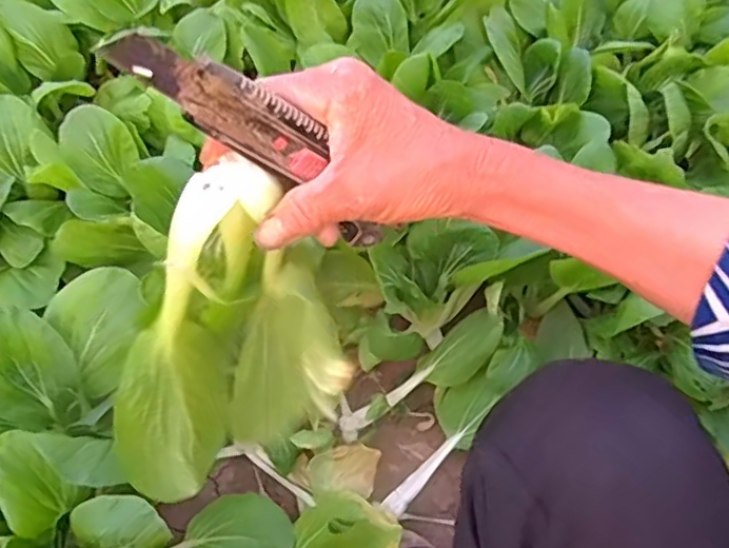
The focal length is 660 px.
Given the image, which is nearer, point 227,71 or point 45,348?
point 227,71

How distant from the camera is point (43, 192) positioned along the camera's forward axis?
77.3 cm

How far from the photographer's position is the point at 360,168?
11.13 inches

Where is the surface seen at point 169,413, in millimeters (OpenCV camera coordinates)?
(-115, 82, 387)

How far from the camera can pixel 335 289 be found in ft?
2.384

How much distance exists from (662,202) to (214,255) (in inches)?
8.60

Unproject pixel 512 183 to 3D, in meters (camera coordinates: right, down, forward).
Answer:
(0.066, -0.040, 0.295)

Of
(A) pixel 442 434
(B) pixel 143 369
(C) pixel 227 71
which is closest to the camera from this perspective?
(C) pixel 227 71

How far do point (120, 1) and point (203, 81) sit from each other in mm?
803

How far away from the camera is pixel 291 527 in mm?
628

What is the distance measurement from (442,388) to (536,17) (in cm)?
50.4

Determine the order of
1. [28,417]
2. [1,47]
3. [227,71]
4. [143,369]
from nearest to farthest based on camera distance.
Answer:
[227,71]
[143,369]
[28,417]
[1,47]

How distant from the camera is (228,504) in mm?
657

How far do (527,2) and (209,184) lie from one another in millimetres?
697

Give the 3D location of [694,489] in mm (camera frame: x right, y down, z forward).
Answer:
(148, 97, 295)

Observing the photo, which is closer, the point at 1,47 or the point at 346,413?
the point at 346,413

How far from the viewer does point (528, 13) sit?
2.813 ft

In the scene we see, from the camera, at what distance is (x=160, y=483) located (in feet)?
1.272

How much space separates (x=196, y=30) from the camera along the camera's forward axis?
2.852ft

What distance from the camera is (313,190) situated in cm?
29.7

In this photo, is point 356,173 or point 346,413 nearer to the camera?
point 356,173

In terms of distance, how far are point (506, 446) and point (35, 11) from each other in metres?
0.861

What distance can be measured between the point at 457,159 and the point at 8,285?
0.619m
